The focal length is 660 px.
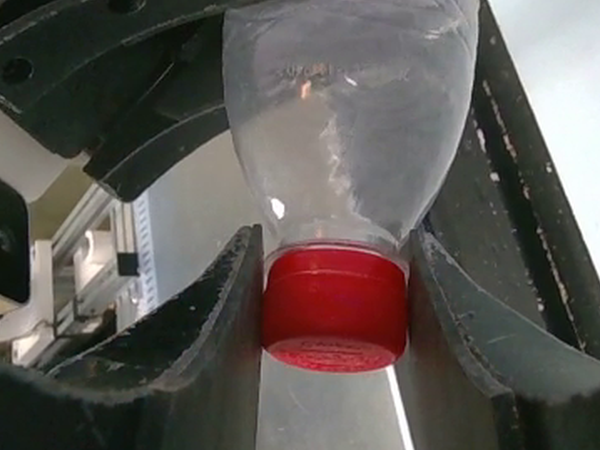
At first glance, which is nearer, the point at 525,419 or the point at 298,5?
the point at 525,419

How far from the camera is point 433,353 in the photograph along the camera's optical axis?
100 millimetres

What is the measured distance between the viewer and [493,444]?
0.060 meters

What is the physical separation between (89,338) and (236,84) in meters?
0.867

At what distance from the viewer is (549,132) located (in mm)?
348

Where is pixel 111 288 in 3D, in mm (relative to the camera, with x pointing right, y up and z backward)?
(-228, -76, -821)

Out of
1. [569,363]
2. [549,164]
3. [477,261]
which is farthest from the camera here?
[477,261]

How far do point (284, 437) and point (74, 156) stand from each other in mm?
369

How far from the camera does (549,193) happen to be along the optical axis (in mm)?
347

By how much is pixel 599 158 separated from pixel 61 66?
0.862 ft

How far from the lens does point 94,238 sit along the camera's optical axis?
887 mm

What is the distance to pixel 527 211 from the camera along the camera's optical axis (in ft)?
1.174

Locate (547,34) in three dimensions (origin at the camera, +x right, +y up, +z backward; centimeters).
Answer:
(13.9, 10.7, -35.0)

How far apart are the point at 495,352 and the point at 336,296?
0.052 metres

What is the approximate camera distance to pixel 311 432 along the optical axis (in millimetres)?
502

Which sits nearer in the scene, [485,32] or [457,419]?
[457,419]

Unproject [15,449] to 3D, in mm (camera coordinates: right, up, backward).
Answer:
(-18, -14, -44)

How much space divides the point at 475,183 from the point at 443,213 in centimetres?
3.0

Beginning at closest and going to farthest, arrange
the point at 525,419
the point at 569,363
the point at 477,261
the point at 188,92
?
the point at 525,419 → the point at 569,363 → the point at 188,92 → the point at 477,261

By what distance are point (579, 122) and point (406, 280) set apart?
0.792ft

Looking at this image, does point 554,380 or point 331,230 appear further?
point 331,230

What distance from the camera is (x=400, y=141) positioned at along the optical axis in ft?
0.470

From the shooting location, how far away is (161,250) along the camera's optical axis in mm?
751
